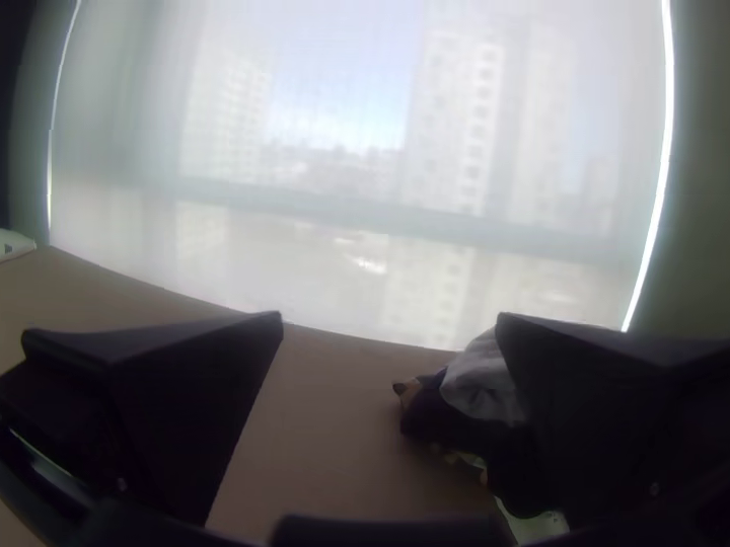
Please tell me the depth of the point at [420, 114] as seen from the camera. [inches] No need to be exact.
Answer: 25
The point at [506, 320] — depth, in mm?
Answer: 99
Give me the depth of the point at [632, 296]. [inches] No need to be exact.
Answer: 26
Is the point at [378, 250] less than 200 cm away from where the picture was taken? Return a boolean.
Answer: True
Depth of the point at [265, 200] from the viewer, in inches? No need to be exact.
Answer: 29
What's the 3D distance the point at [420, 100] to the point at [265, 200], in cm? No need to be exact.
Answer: 40
